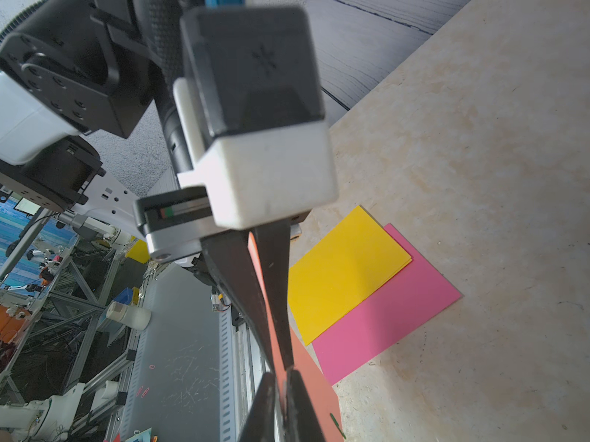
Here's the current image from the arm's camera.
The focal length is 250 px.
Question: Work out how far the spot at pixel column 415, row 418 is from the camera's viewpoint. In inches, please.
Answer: about 10.8 inches

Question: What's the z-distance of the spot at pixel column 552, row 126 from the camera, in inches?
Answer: about 13.6 inches

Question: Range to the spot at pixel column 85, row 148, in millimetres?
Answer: about 327 millimetres

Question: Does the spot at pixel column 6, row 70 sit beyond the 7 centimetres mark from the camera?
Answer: yes

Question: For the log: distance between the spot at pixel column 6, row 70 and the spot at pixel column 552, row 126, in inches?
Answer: about 22.1 inches

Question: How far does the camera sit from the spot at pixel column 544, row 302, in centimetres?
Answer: about 26.4 centimetres

